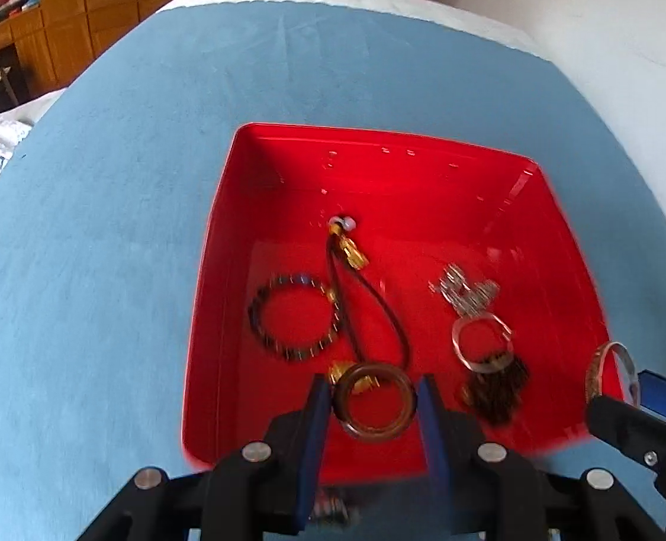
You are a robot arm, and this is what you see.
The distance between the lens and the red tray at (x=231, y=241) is 23.9cm.
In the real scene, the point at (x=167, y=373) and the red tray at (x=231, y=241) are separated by 9.7cm, point to point.
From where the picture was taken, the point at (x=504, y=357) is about 23.3cm away.
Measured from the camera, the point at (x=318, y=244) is 28.2cm away.
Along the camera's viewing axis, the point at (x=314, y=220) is 29.5cm out.
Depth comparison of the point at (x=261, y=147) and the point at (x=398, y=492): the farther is the point at (x=261, y=147).
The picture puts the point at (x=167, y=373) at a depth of 21.4cm.
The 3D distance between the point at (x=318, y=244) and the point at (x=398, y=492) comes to 18.6cm.
